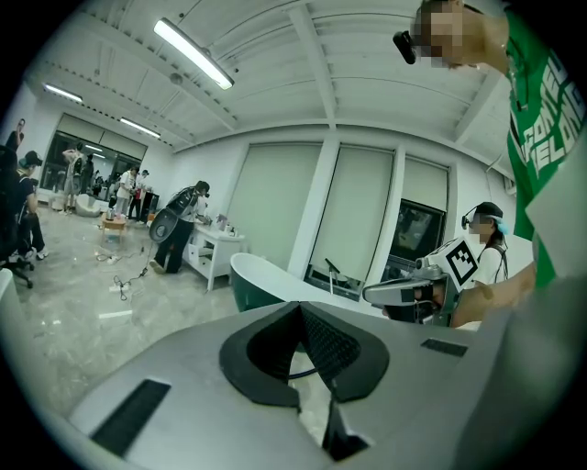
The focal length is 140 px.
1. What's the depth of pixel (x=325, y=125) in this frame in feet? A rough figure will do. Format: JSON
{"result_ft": 6}
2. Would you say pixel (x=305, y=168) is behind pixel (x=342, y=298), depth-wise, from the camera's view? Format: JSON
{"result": true}
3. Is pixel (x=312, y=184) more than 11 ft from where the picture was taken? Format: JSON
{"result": false}
